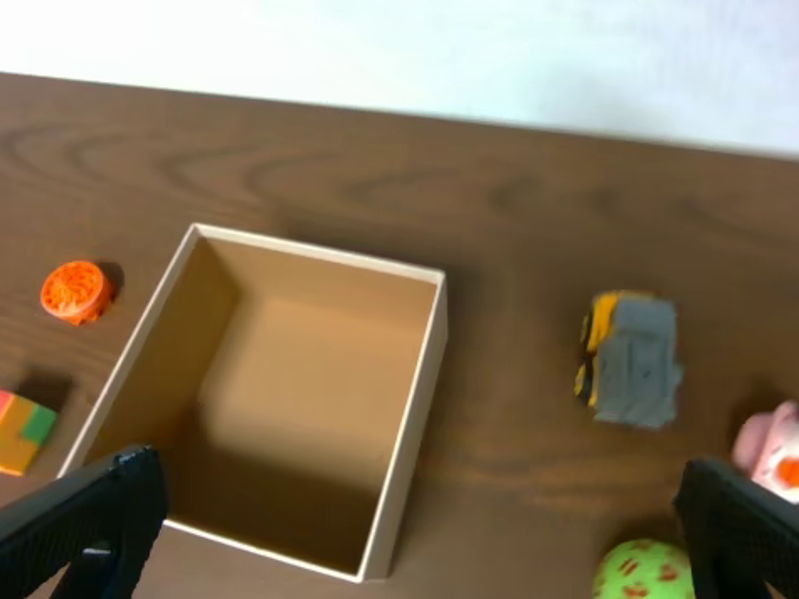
When the gripper slides sideways to push the toy truck, which side of the gripper leads, left or right, from the camera's view? Format: JSON
Answer: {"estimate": "right"}
Would turning the camera right reduce the error in centring the toy truck? Format: JSON
Answer: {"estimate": "yes"}
Hand placement for shoving the green ball away from the gripper: left or right side of it, from the camera's view? Format: JSON
Answer: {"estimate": "left"}
